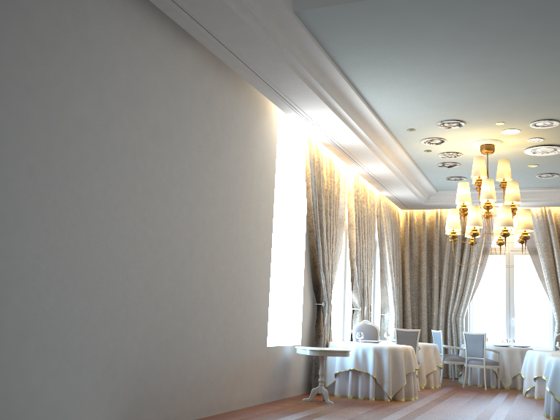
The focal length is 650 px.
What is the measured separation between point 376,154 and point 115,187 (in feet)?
21.0

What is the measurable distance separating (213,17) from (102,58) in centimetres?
125

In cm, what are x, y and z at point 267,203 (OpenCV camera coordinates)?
(-18, -9, 915)

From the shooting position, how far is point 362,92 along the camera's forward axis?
29.7ft

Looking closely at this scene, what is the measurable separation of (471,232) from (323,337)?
2911 millimetres

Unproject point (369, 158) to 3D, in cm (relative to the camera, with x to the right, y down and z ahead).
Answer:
(159, -92, 1156)

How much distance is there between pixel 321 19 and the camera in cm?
692

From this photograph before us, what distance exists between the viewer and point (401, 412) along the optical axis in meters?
8.79

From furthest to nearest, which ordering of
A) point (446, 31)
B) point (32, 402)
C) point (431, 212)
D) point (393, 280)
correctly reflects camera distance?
point (431, 212) → point (393, 280) → point (446, 31) → point (32, 402)

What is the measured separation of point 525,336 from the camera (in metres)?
21.3

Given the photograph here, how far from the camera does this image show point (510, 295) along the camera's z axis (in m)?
15.7

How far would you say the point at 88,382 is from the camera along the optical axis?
5.50 m

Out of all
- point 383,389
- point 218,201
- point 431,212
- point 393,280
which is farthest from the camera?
point 431,212

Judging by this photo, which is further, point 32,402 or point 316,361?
point 316,361

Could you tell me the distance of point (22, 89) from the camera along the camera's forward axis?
4862mm

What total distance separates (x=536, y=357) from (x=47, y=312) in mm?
9572

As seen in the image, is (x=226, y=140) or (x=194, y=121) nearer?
(x=194, y=121)

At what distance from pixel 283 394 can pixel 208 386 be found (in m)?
2.37

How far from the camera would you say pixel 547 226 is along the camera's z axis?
50.0 feet

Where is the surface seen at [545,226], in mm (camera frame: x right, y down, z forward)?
(6150, 390, 15222)

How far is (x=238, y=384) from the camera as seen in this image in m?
8.19

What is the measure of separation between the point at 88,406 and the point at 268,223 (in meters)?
4.24
